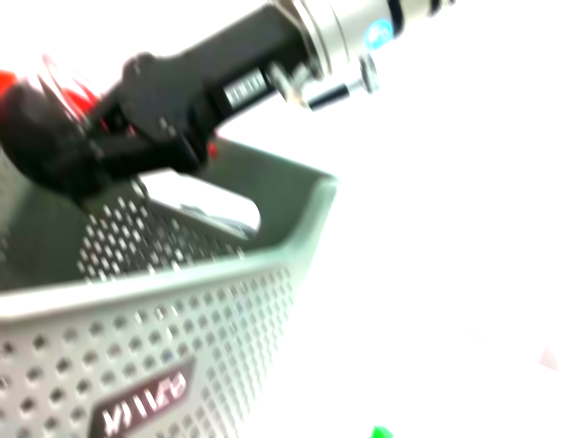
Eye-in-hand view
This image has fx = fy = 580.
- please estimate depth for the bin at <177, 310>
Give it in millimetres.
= 222
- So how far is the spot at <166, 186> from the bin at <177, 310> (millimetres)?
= 395
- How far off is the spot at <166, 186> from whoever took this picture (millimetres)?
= 601
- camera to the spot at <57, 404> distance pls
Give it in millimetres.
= 182
